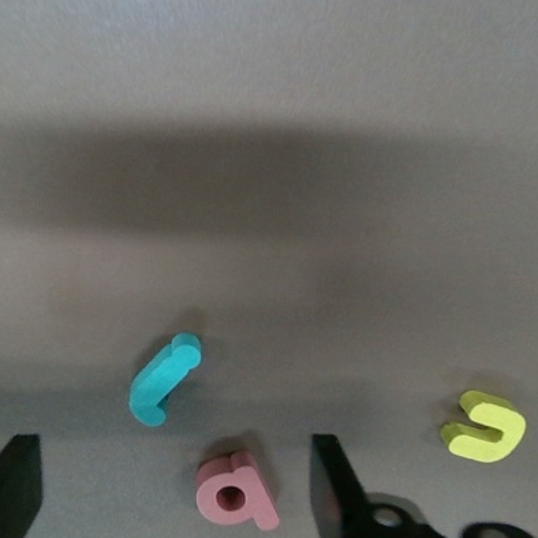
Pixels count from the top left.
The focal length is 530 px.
- camera range to the pink letter: 0.192 meters.
- TCP lateral offset to the pink letter: Right 0.019 meters.
- Cam-frame fingertip up/down to face the pink letter: Down.
